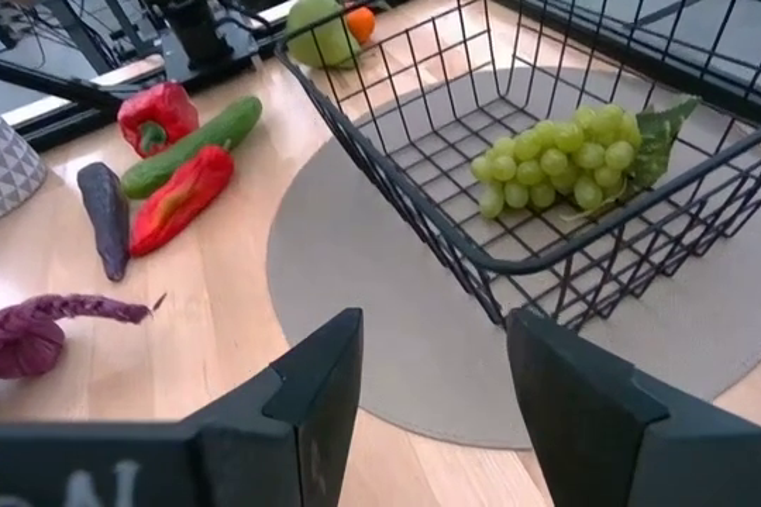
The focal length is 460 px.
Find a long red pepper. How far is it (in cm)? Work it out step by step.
Position in the image: (176, 203)
Edges: (130, 246), (228, 153)
Apparent size = sqrt((228 - 130)^2 + (246 - 153)^2) = 135 px
Real size ≈ 12.0 cm
Distance = focal length * real size / apparent size = 460 * 12.0 / 135 = 40.9 cm
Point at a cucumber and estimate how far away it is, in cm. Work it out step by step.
Position in the image: (226, 128)
Edges: (126, 193), (261, 108)
Apparent size = sqrt((261 - 126)^2 + (193 - 108)^2) = 160 px
Real size ≈ 15.7 cm
Distance = focal length * real size / apparent size = 460 * 15.7 / 160 = 45.1 cm
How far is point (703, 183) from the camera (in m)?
0.30
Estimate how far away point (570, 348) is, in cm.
8.1
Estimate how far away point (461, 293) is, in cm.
28.9
